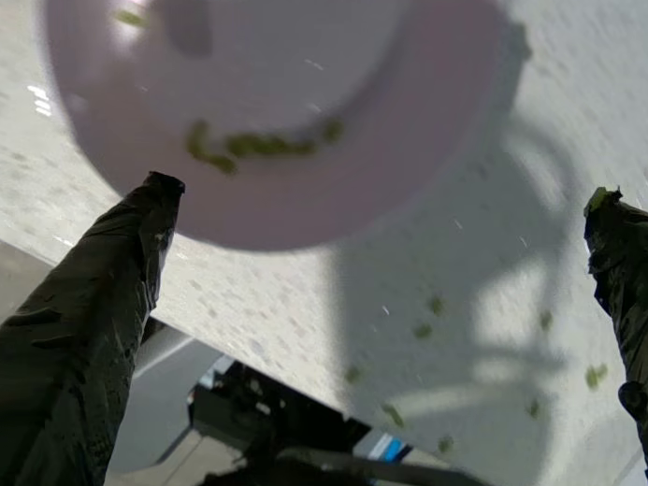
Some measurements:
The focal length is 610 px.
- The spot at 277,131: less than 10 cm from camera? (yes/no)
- no
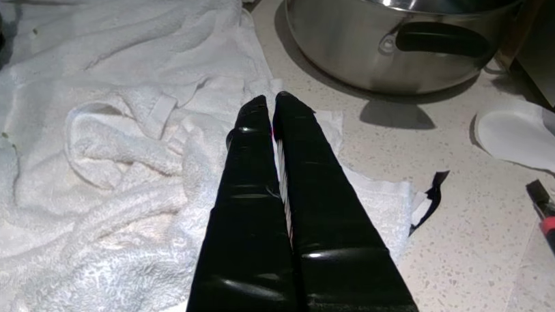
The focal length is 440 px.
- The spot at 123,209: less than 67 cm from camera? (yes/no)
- yes
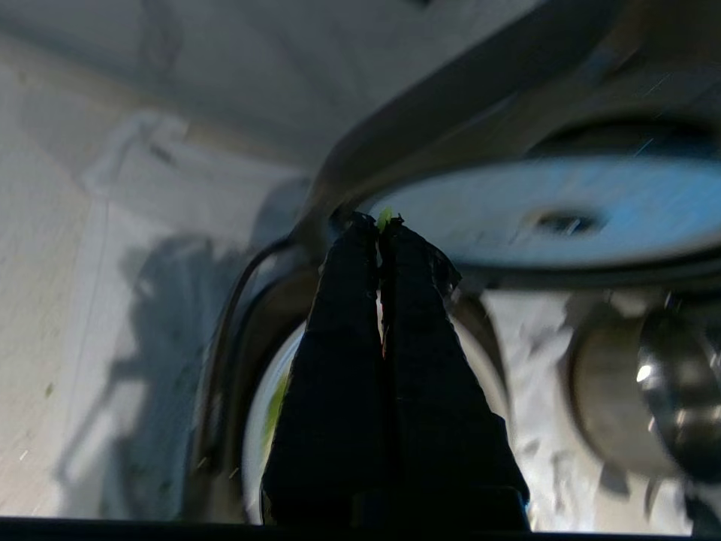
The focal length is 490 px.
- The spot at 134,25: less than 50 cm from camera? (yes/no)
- yes
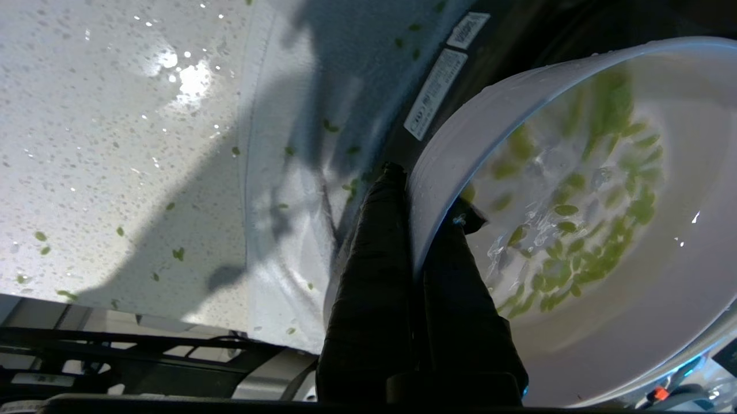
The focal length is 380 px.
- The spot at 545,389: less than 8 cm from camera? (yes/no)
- no
